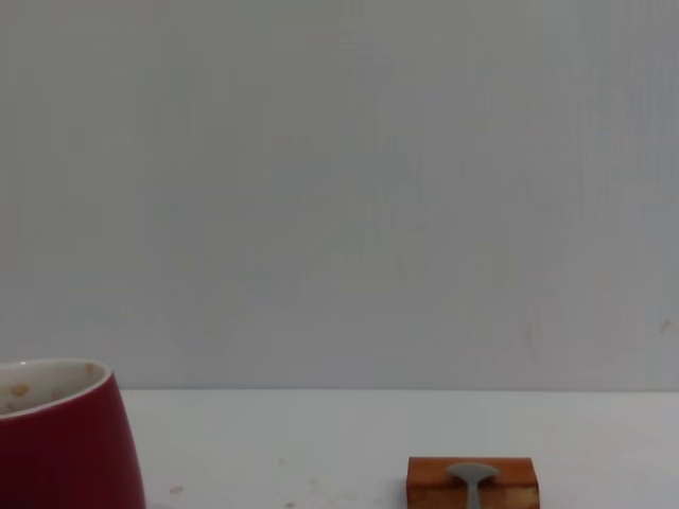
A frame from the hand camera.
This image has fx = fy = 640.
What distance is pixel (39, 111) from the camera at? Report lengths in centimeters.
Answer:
Looks like 48 cm.
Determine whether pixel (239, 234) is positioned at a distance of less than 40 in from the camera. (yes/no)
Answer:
Yes.
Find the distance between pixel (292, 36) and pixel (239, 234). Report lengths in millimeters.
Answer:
roughly 146 mm
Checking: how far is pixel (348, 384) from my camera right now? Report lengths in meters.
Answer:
0.49 m from the camera.
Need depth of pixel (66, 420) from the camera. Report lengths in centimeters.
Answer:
Around 23 cm.
